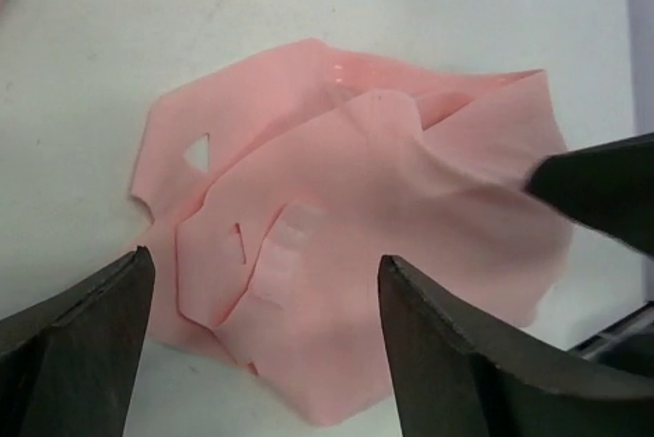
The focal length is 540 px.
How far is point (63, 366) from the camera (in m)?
0.091
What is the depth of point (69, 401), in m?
0.094
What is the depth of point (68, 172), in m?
0.186
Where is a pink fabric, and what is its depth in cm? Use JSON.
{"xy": [349, 157], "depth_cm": 23.0}
